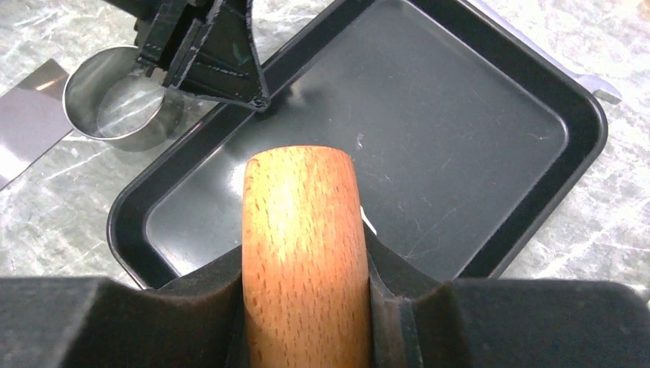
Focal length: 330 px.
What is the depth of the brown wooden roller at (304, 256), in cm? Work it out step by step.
Real size ≈ 3.1 cm
Edges: (242, 259), (366, 255)
Size in pixels = √((366 − 242)² + (259 − 255)²) = 124 px
Distance from the camera = focal length × real size ÷ size in pixels = 330 × 3.1 ÷ 124 = 8.2 cm
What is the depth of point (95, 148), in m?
0.282
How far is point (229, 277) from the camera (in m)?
0.080
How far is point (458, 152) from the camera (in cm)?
27.6
